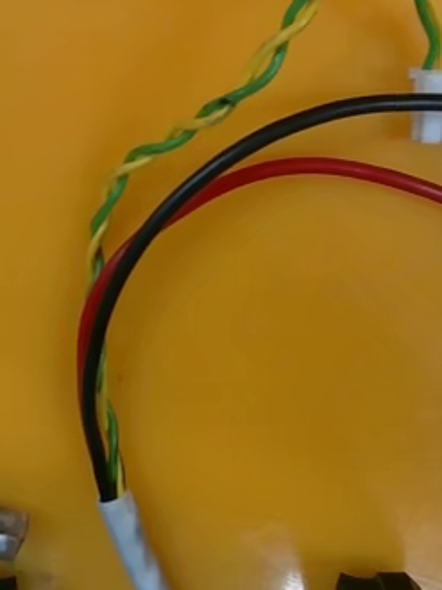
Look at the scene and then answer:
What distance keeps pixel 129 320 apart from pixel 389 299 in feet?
0.11

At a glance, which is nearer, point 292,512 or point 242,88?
point 242,88

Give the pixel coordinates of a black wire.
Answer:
(274, 131)

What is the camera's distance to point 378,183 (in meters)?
0.09

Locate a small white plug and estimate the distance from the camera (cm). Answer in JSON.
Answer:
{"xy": [432, 129], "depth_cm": 8.1}

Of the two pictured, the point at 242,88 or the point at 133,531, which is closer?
the point at 242,88

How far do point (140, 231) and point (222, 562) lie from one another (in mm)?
50

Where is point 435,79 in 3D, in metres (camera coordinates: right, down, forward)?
(0.024, -0.024, 0.079)

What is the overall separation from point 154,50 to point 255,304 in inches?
1.32

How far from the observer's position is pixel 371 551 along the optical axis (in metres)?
0.10

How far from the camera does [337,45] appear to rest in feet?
0.27

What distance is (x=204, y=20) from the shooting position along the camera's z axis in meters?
0.08

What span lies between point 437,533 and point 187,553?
0.04 metres

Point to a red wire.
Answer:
[303, 167]

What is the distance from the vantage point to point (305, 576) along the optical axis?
0.10 meters

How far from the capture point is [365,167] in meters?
0.08

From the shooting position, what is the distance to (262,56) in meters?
0.08

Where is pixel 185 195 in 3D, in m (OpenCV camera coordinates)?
(-0.004, -0.012, 0.082)

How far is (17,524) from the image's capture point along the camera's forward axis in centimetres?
9.7

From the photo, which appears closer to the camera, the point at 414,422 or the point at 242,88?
the point at 242,88
